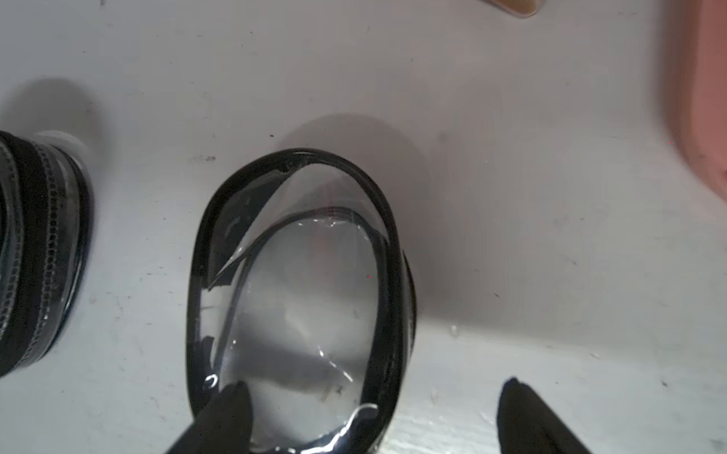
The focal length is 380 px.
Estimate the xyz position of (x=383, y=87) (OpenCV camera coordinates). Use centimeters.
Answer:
(0.8, -5.4, 15.1)

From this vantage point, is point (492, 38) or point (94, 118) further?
point (94, 118)

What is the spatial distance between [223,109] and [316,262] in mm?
76

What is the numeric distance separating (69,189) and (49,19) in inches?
3.37

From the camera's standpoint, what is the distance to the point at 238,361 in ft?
0.55

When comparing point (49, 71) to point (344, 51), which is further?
point (49, 71)

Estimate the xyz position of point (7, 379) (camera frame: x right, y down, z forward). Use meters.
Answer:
(-0.172, 0.068, 0.195)

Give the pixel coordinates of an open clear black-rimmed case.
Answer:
[302,303]

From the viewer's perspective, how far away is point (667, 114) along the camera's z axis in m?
0.13

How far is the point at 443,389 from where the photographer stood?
151 mm

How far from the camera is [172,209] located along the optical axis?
0.17m

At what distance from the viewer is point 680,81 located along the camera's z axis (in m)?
0.13

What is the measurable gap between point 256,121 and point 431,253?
0.299ft

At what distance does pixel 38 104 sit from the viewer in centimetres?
18.7

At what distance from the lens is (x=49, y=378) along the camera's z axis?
0.623ft

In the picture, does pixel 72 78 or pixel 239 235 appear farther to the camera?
pixel 72 78

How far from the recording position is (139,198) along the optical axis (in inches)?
6.96

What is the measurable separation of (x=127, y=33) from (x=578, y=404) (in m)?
0.24
